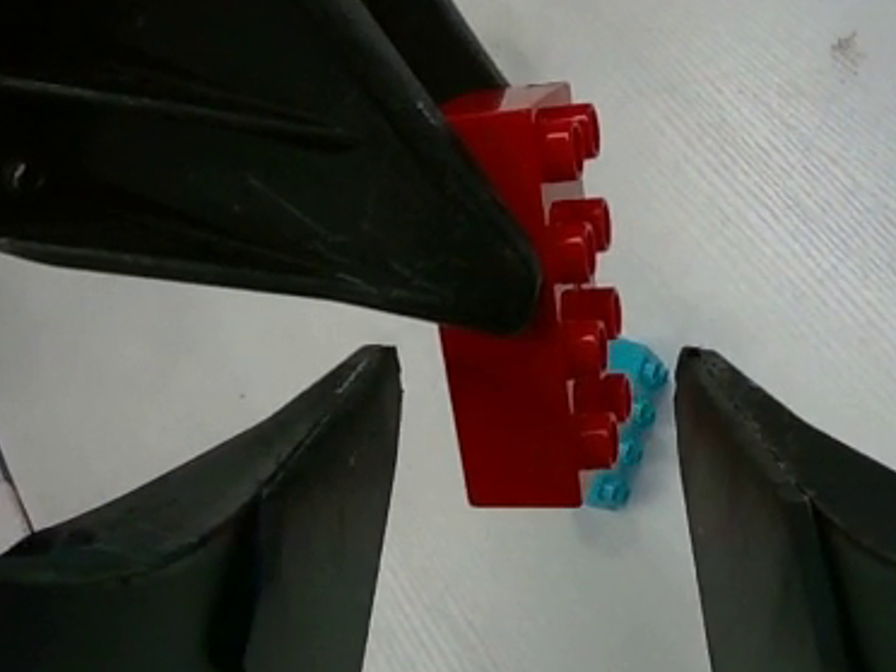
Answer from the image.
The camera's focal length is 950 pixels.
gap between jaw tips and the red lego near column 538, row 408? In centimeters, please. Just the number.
0.7
